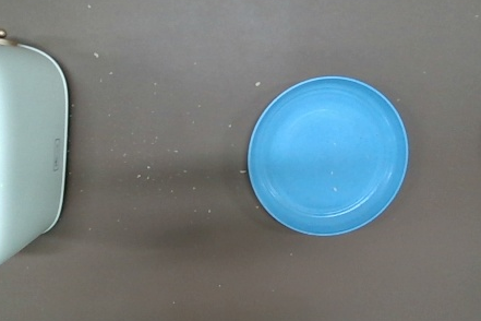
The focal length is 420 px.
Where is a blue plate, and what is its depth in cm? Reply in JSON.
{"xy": [328, 144], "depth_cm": 53.7}
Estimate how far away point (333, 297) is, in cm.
59.4
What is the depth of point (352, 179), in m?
0.548
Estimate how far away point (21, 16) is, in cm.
49.2
